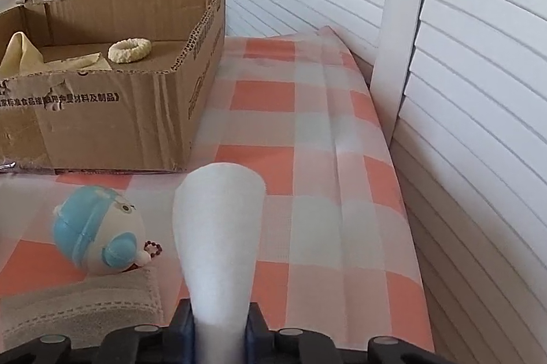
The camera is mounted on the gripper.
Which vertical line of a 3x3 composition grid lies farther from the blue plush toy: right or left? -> right
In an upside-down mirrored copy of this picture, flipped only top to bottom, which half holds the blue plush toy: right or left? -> left
